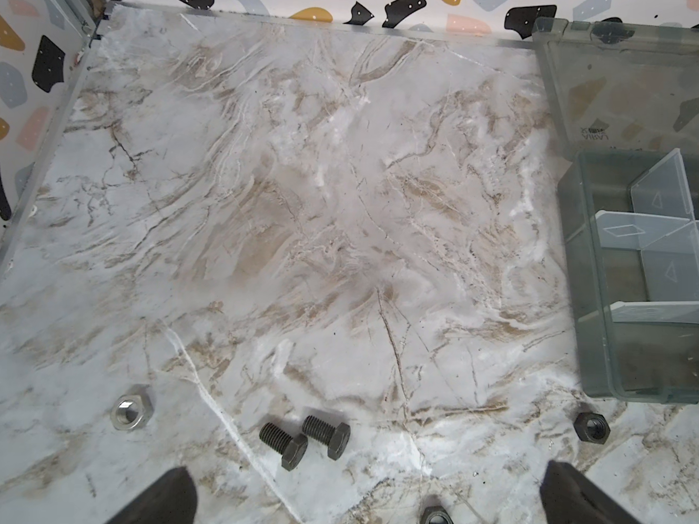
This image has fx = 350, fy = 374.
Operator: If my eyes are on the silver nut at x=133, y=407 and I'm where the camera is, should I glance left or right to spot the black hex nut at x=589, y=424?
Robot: Right
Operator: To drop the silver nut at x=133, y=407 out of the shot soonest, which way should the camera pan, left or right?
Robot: Right
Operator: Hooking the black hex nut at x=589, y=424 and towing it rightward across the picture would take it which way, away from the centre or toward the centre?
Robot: Away from the centre
